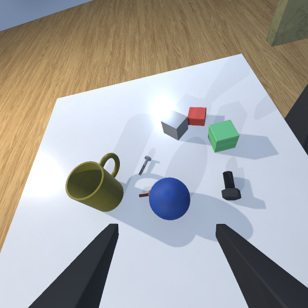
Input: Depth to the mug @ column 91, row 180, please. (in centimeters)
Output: 31.5 cm, roughly.
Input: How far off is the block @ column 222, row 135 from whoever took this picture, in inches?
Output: Maybe 11.6 in.
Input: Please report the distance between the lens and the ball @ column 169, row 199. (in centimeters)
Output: Around 23.3 cm.
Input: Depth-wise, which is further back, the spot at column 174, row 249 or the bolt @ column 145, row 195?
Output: I think the bolt @ column 145, row 195.
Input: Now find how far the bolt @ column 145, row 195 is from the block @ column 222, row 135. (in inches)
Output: Around 7.0 in.
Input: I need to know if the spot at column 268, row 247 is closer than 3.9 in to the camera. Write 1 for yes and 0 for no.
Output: 0
